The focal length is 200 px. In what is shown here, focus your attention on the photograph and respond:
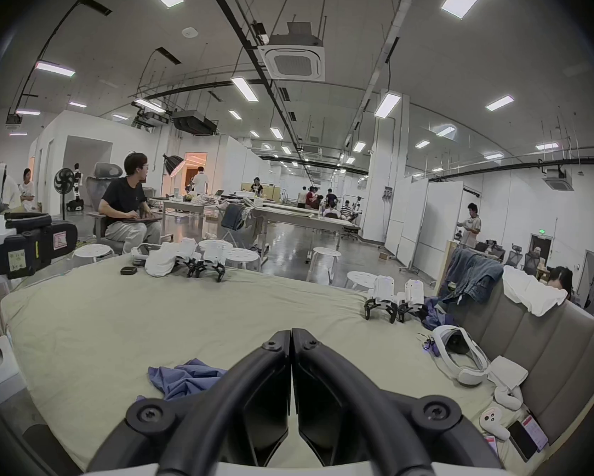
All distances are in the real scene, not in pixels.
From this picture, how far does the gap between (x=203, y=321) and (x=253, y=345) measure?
20.4 centimetres

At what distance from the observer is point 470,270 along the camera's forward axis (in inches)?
28.15

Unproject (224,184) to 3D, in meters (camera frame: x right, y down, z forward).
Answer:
(-2.562, -1.896, 6.696)

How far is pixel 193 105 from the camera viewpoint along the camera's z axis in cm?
587.7

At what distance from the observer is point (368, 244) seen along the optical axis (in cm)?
583.9

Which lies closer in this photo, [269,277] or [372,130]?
[269,277]

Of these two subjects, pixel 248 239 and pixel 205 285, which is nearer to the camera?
pixel 205 285

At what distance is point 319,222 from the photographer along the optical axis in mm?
2337

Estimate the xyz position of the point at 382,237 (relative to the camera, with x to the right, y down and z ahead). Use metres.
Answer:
(2.615, -0.021, 5.780)

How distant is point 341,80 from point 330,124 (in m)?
2.190

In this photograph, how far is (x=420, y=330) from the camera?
2.336ft

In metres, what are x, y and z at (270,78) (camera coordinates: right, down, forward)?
(-0.638, -3.931, 3.946)

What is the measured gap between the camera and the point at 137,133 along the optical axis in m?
5.147

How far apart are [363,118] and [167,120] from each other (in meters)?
7.157

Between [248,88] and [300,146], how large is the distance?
4.111 meters

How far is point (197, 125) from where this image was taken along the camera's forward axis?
19.075 feet

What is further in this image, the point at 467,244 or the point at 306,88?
the point at 306,88

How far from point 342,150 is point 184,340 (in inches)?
324.11

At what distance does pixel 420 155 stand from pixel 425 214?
4708mm

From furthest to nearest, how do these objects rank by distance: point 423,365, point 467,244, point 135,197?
point 467,244, point 135,197, point 423,365

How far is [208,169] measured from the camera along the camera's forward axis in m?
6.636

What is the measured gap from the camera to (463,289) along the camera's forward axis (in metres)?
0.698

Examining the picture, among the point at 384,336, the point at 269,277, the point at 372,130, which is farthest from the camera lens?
the point at 372,130
